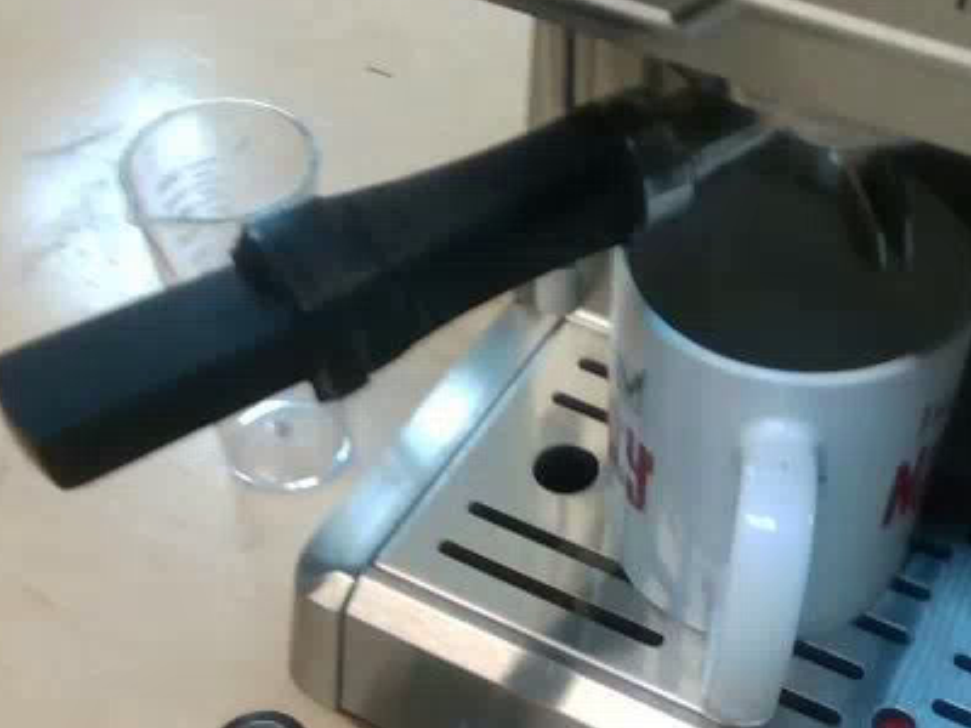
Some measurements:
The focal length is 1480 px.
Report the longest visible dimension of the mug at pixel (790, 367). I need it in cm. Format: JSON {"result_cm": 11.8}
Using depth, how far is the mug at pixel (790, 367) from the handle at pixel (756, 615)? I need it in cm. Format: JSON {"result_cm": 5.2}
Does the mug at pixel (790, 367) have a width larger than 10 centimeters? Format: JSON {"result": false}
